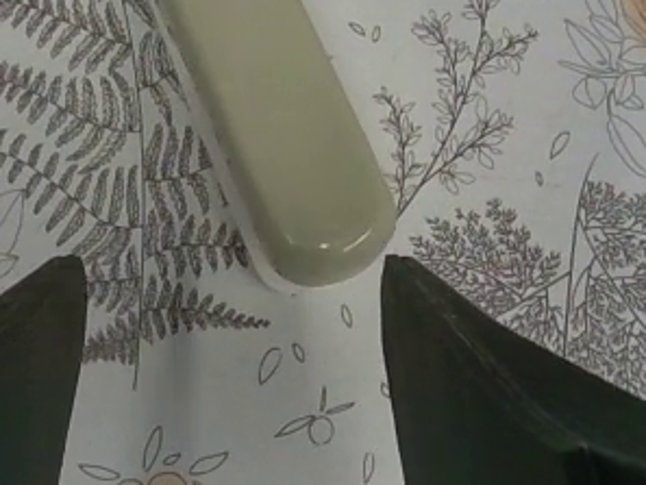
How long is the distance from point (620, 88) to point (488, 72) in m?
0.038

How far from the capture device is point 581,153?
23.9cm

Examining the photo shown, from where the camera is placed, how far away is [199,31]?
0.181 metres

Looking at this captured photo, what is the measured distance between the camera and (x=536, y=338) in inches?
9.15

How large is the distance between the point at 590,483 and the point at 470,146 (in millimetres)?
176

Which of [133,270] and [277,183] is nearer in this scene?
[277,183]

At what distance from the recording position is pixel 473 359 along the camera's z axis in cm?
9.9

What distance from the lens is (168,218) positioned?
0.220m

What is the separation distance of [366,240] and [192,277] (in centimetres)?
6.2

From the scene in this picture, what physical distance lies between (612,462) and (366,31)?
0.182 m

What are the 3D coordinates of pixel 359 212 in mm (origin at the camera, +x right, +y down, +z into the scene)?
(7, -6, 177)

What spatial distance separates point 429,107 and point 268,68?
2.63 inches

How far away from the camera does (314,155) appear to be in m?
0.178

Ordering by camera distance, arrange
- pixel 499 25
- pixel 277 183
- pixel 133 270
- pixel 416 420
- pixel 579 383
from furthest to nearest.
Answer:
pixel 499 25 > pixel 133 270 > pixel 277 183 > pixel 416 420 > pixel 579 383

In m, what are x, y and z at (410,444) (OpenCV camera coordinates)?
(0.013, 0.030, 0.131)

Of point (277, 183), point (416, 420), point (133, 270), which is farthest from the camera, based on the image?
point (133, 270)

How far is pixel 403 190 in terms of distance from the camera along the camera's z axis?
0.756 ft

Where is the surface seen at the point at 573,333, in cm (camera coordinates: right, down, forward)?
(6.5, 2.3, 23.4)

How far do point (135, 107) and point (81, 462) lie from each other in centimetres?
9.1

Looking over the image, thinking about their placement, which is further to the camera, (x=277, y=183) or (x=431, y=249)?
(x=431, y=249)

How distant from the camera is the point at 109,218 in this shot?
0.218 metres

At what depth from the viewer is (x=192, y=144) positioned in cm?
22.3

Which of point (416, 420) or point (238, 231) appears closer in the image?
point (416, 420)
